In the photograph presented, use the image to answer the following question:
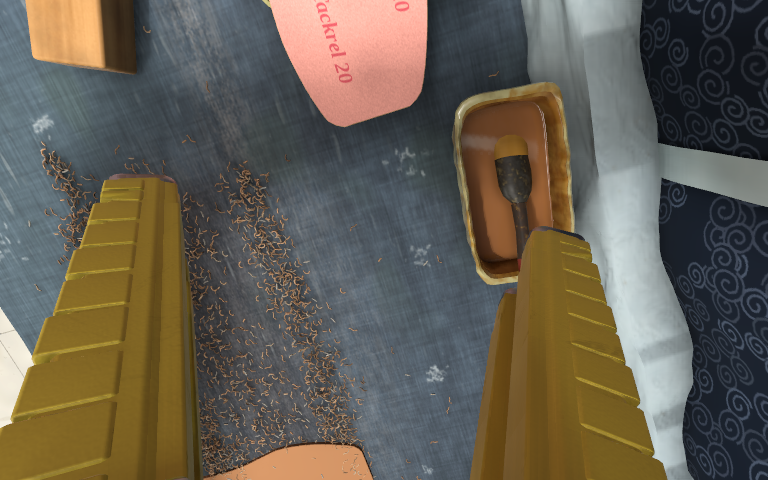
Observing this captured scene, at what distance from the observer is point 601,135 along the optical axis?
11.31 inches

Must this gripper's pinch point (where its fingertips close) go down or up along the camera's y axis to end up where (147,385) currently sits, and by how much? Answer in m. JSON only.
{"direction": "down", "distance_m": 0.020}

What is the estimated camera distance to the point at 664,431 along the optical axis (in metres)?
0.33

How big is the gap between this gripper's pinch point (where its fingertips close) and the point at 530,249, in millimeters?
62

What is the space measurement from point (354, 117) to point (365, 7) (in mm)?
62

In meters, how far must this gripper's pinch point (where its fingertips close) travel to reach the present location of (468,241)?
0.20

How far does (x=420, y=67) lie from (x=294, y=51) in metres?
0.08

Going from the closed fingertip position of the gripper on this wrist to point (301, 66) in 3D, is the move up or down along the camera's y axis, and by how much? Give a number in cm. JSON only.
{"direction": "up", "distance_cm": 11.0}

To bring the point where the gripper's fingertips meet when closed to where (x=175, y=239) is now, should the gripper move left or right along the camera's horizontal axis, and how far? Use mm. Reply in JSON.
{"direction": "left", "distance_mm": 44}

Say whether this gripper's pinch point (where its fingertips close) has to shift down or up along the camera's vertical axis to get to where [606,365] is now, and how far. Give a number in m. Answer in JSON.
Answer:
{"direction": "down", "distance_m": 0.024}

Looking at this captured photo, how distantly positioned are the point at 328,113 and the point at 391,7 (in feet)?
0.23

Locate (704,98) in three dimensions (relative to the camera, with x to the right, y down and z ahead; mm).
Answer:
(195, -86, 233)

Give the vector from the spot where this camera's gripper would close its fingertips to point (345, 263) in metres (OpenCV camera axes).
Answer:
(-0.026, 0.018, 0.213)

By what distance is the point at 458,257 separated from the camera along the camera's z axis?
1.167ft

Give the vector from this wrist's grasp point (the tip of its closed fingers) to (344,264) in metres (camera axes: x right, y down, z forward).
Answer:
(-0.027, 0.019, 0.213)

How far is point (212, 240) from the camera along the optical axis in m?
0.36

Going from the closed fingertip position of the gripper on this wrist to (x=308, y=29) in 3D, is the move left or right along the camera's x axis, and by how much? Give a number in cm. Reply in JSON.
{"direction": "left", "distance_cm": 3.5}

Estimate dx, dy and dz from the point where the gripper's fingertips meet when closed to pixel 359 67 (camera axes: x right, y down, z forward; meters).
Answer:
(-0.005, -0.109, 0.086)

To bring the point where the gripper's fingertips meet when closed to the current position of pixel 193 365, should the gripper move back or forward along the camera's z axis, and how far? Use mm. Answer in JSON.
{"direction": "back", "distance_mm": 43}

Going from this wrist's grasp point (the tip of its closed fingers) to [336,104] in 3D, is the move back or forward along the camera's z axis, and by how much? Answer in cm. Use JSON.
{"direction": "forward", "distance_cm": 9.3}
